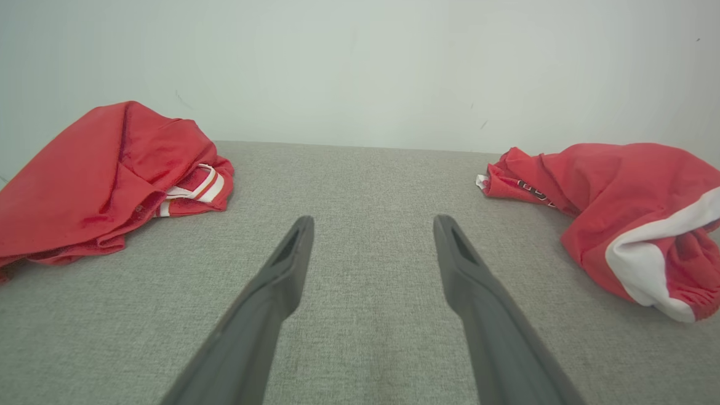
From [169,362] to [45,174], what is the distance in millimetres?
218

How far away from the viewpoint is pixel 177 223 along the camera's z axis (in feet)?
0.89

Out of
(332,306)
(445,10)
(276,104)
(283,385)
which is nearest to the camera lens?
(283,385)

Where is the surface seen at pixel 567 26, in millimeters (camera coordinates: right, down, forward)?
(371, -316, 521)

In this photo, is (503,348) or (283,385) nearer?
(503,348)

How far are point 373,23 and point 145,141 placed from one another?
41.2cm

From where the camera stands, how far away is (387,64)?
0.56m

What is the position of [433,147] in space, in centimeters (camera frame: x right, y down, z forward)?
(15.7, -11.7, 63.5)

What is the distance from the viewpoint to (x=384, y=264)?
232 millimetres

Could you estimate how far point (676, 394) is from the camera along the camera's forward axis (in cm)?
15.8

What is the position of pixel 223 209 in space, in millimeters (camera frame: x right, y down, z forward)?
(-129, 7, 285)

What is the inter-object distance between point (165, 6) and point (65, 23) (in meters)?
0.19

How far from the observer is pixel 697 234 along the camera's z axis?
0.627 ft

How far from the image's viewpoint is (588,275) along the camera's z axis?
227 mm

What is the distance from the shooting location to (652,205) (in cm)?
20.9

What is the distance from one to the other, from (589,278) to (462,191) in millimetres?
144

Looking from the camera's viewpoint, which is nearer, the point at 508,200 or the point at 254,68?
the point at 508,200

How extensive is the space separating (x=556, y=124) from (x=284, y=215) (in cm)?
60.7

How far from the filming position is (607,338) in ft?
0.61

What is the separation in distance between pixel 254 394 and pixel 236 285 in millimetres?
166

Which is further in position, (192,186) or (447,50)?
(447,50)

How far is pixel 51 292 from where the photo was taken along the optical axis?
20.9 cm

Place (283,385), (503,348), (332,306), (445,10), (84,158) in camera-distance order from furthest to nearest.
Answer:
(445,10), (84,158), (332,306), (283,385), (503,348)
